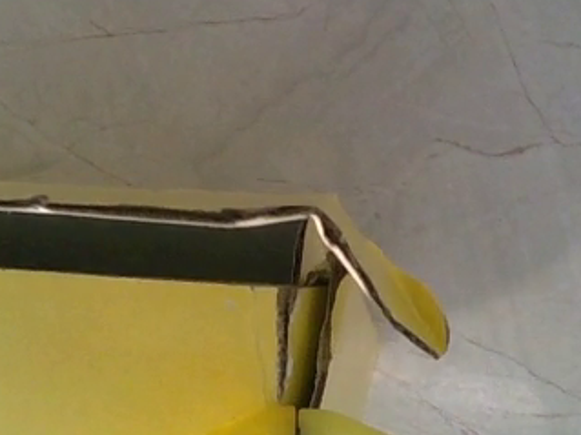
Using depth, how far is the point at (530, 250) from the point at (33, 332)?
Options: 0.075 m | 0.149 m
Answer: 0.149 m
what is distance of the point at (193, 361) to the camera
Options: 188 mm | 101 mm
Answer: 101 mm
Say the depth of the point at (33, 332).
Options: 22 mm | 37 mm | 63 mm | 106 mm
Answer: 106 mm
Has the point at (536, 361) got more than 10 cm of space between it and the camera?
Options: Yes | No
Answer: Yes
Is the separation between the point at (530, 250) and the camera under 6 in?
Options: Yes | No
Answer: No
